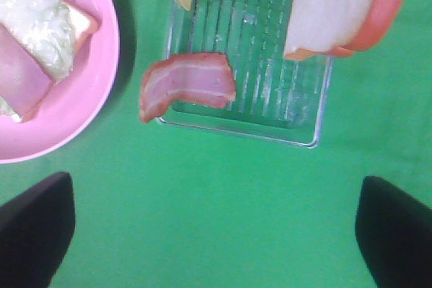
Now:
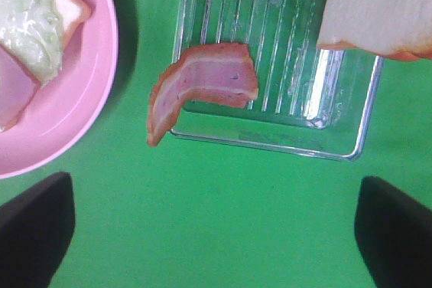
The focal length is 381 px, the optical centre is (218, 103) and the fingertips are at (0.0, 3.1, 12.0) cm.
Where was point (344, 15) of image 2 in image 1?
[300, 28]
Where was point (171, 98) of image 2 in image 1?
[160, 90]
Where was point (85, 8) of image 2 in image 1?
[93, 22]
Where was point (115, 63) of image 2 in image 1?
[116, 65]
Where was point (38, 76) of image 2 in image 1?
[53, 75]
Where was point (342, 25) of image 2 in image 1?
[299, 36]
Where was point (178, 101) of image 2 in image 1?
[167, 97]
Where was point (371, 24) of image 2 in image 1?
[317, 31]
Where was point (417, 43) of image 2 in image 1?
[343, 38]
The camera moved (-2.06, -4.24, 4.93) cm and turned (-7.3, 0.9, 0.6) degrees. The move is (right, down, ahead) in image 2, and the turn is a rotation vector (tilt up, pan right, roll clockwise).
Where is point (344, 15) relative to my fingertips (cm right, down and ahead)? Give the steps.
Match in image 1: (300, 28)
Lens distortion: small
Without the rotation = (300, 28) rotated by (7.3, -0.9, -0.6) degrees = (295, -25)
Disparity in x = 295 - 344 = -49 px
Pixels from centre = 295 - 218 = 77 px
Depth = (focal length · move right - pixels from centre · move ahead) / disparity = (381 · (-2.06) - 77 · 4.93) / (-49) = (-784.86 - 379.61) / (-49) = -1164.47 / (-49) = 23.8 cm
Right of the camera = (x - centre x) · depth / focal length = (344 - 218) · 23.8 / 381 = 7.9 cm
Down from the camera = (y - centre y) · depth / focal length = (15 - 103) · 23.8 / 381 = -5.5 cm
Offset = (right, down, depth) - fingertips = (7.9, -5.5, 23.8) - (0.0, 3.1, 12.0) = (7.9, -8.6, 11.8) cm
Between the fingers? no
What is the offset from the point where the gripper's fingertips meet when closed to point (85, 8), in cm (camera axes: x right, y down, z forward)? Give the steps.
Match in image 1: (93, 22)
Lens distortion: small
Without the rotation = (93, 22) rotated by (7.3, -0.9, -0.6) degrees = (81, -30)
Disparity in y = -30 - 8 = -38 px
Pixels from centre = -30 - 103 = -133 px
Depth = (focal length · move down - pixels from centre · move ahead) / disparity = (381 · (-4.24) - (-133) · 4.93) / (-38) = (-1615.44 - (-655.69)) / (-38) = -959.75 / (-38) = 25.3 cm
Right of the camera = (x - centre x) · depth / focal length = (85 - 218) · 25.3 / 381 = -8.8 cm
Down from the camera = (y - centre y) · depth / focal length = (8 - 103) · 25.3 / 381 = -6.3 cm
Offset = (right, down, depth) - fingertips = (-8.8, -6.3, 25.3) - (0.0, 3.1, 12.0) = (-8.8, -9.4, 13.3) cm
Between the fingers? no
